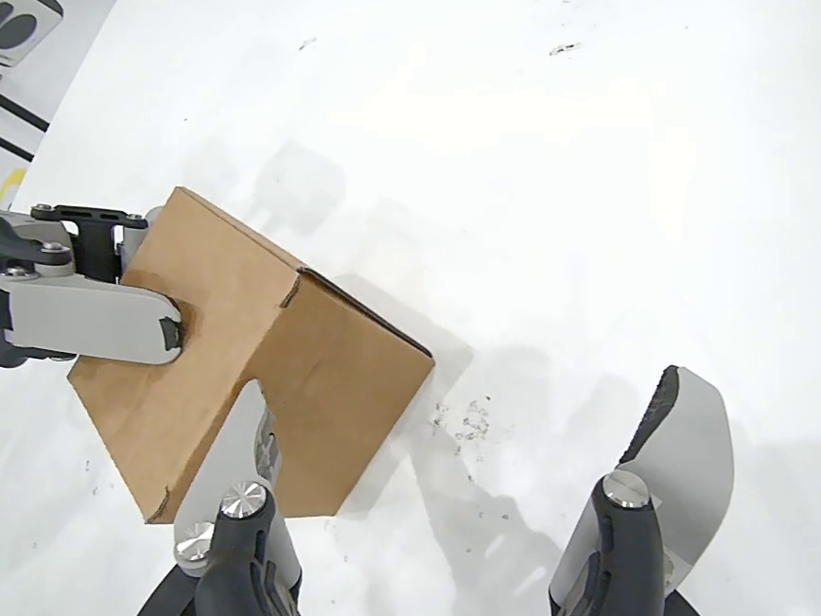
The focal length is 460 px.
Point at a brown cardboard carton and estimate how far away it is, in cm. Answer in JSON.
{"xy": [337, 375], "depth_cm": 15.1}
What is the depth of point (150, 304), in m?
0.135
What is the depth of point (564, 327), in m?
0.164
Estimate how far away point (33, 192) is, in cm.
42.4
